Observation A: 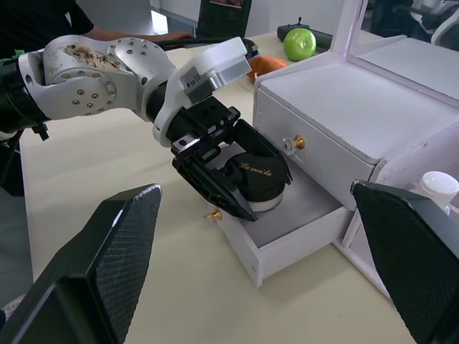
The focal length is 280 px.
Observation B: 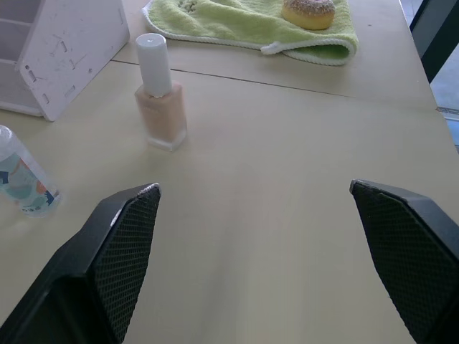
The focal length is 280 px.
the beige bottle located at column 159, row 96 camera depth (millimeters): 242
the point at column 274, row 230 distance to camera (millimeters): 232
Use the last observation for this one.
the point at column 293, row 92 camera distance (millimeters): 350
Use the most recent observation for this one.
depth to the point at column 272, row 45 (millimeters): 379
